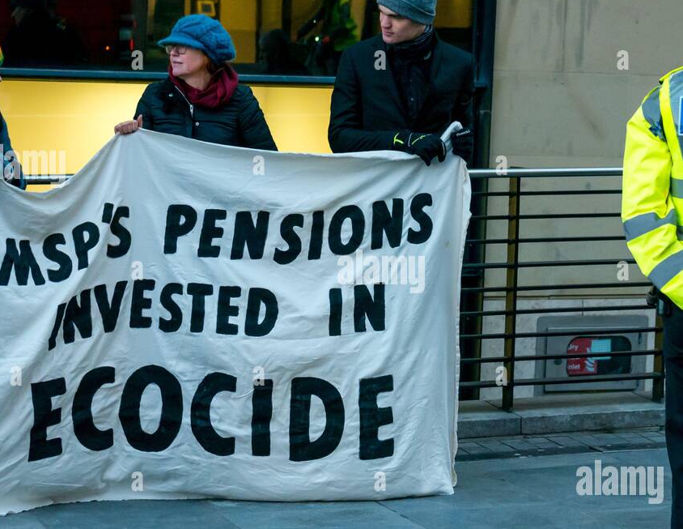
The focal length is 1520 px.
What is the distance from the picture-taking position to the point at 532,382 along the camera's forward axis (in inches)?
343

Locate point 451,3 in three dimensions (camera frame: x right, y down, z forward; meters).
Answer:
(0.75, -1.78, 10.42)

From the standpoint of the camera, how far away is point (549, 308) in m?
10.3

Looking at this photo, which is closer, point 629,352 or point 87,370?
point 87,370

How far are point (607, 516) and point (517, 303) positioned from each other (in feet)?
12.0

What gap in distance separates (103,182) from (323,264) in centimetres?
112

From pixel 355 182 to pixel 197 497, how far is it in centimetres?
169

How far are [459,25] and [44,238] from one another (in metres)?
4.38

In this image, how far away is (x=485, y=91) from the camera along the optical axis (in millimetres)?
10470

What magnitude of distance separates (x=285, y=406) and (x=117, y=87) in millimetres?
3332

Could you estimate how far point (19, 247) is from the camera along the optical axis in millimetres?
6917

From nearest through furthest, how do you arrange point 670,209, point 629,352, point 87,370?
point 670,209
point 87,370
point 629,352

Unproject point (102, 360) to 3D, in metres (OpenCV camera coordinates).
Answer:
(-1.11, 0.44, 7.06)

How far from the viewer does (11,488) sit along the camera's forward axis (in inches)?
270

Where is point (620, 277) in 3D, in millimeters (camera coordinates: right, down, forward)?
(1907, 88, 10323)

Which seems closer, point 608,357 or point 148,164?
point 148,164

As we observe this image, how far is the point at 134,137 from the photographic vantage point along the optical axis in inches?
282

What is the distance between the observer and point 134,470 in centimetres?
713

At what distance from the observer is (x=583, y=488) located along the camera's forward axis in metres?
7.70

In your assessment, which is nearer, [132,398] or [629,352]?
[132,398]

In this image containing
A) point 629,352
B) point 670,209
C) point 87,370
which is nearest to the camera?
point 670,209

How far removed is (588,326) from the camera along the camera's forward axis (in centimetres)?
1050

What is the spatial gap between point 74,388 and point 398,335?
5.16ft
